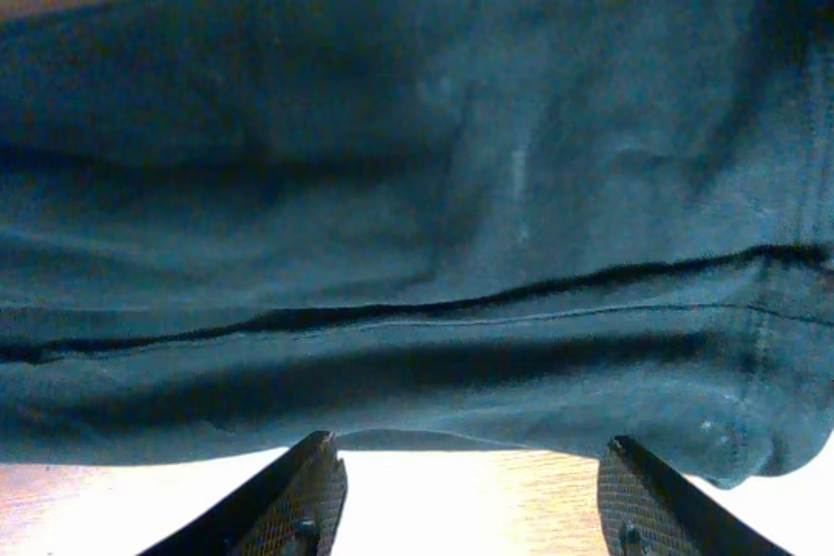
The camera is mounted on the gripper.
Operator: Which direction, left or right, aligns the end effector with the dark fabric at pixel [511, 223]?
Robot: Confirmed: right.
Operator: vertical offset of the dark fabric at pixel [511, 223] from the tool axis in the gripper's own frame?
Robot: It's 22mm up in the gripper's frame.
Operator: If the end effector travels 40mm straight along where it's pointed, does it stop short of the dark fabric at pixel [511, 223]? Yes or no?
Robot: Yes.
